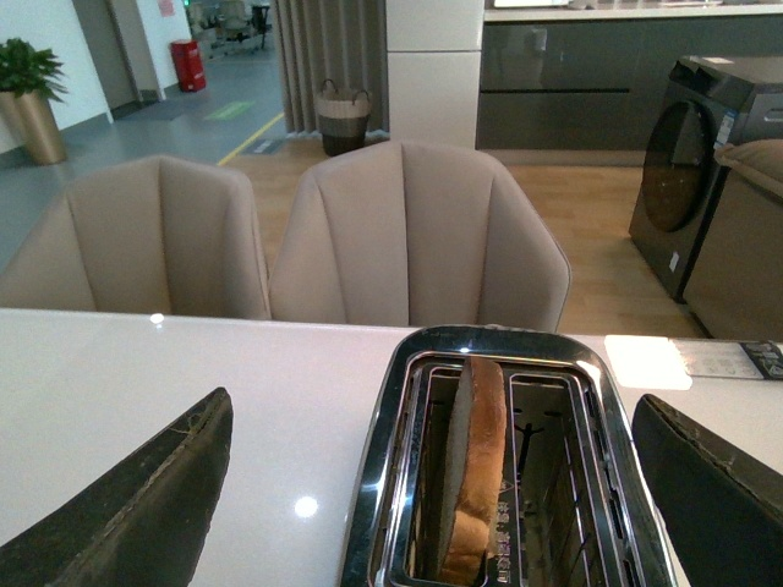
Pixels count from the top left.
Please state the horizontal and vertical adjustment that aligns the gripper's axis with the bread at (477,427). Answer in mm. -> right 33 mm, down 100 mm
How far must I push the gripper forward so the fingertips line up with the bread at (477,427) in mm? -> 95 mm
